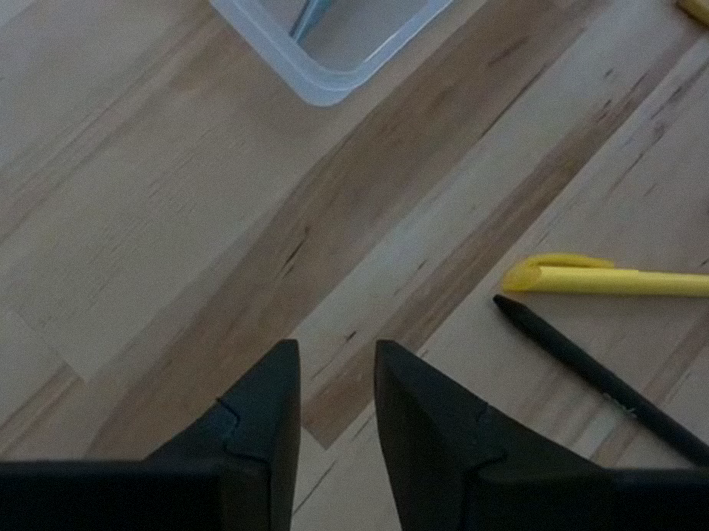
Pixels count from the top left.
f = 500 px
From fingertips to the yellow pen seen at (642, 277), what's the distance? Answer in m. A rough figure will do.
0.18

